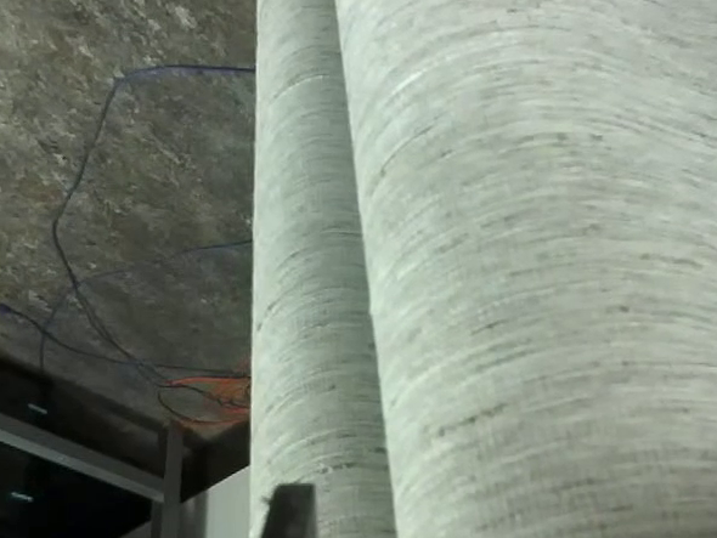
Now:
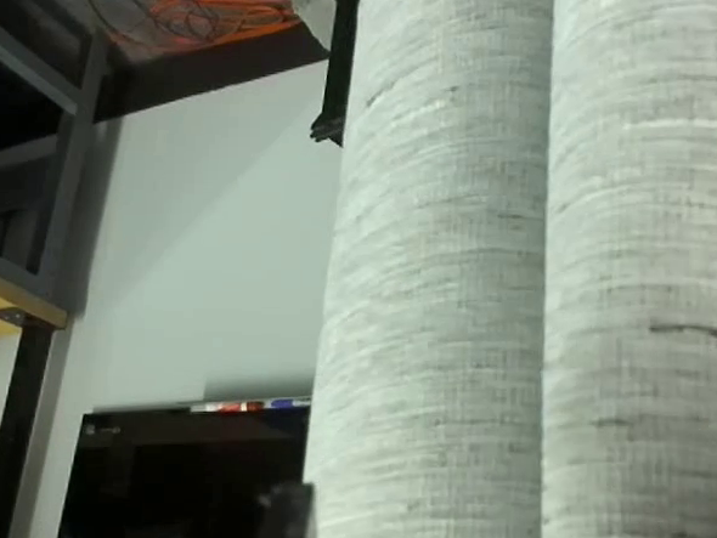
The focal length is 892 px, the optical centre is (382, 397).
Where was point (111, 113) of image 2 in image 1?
[196, 489]
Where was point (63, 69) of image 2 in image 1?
[146, 464]
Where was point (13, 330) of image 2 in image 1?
out of view
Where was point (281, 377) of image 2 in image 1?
out of view
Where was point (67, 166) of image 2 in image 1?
out of view
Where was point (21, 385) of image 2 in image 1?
out of view
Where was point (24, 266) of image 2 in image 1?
out of view
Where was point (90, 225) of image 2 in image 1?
out of view
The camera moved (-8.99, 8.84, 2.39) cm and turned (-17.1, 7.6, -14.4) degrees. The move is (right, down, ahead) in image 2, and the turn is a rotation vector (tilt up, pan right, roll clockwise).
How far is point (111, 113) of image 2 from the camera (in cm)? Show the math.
Same point in image 1: (196, 489)
Lens distortion: small
Without the rotation = (196, 489) rotated by (17.1, -7.6, 14.4) degrees = (79, 152)
Parallax in y = 152 - 113 = 39 px
Pixels from centre = 152 - 397 = -245 px
Depth = (focal length * move down - pixels from centre * move ahead) / parallax = (892 * 8.84 - (-245) * 2.39) / 39 = (7885.28 - (-585.55)) / 39 = 8470.83 / 39 = 217.2 cm
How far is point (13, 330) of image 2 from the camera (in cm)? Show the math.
Same point in image 1: out of view, so can't triangulate
Depth by eye ≈ 201.9 cm
